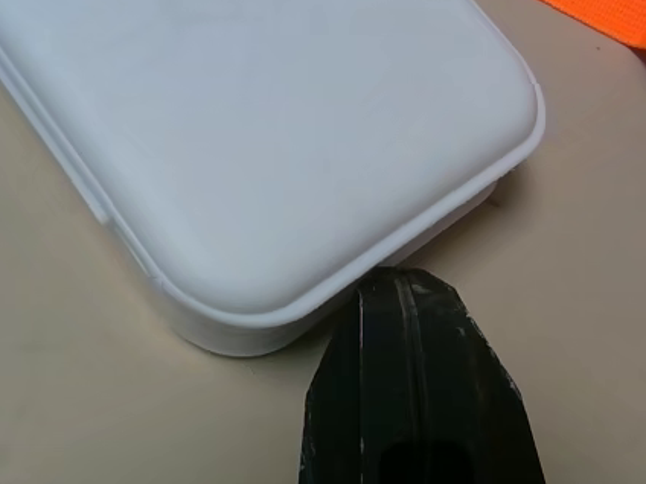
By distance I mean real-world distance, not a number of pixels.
pixel (197,192) to pixel (194,329) straight line - 1.0 inches.
pixel (89,79) depth (from camera) - 3.9 inches.
pixel (89,79)–pixel (43,55) distance - 0.4 inches.
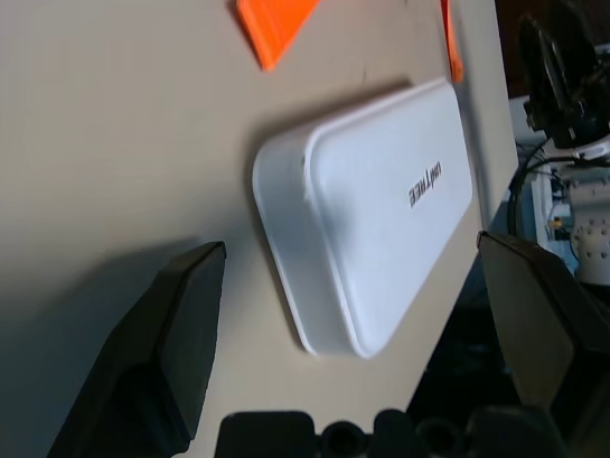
pixel (172,412) to pixel (310,244) straight line - 3.2 inches.
pixel (172,412) depth (from camera) - 3.3 inches.
pixel (517,340)–pixel (519,282) distance - 0.5 inches.
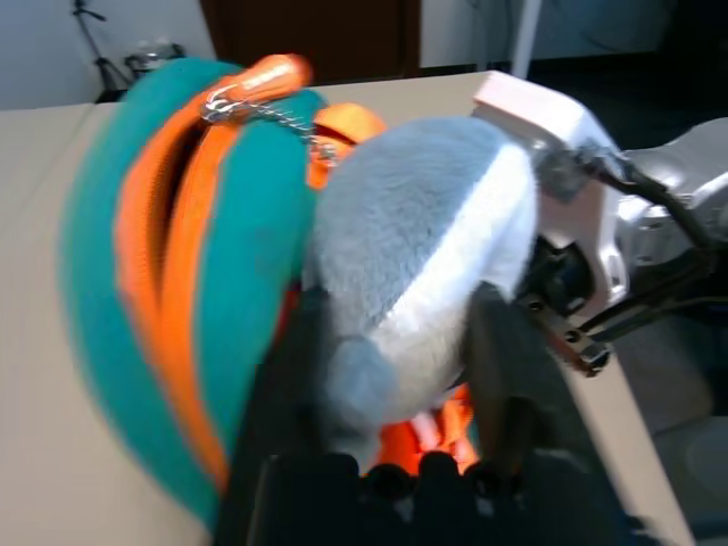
pixel (110,369) to pixel (129,312) straight line - 0.8 inches.
pixel (129,312) depth (from camera) - 4.9 inches.
pixel (207,106)–pixel (298,173) distance - 1.6 inches.
